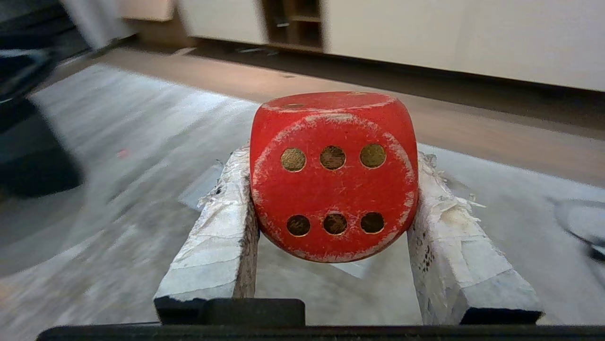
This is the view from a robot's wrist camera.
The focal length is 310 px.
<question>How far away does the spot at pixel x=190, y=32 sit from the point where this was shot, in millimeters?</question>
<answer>Depth: 1963 mm.</answer>
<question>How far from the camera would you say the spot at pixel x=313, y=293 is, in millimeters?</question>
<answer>About 751 mm from the camera.</answer>
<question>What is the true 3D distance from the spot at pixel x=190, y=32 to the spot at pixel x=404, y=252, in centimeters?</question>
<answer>About 189.7 cm.</answer>
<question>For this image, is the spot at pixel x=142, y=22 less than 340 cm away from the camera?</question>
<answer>yes</answer>
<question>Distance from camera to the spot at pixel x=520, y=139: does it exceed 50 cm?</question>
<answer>yes</answer>
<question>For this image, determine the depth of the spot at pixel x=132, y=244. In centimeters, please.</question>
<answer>The camera is 92.1 cm from the spot at pixel x=132, y=244.</answer>
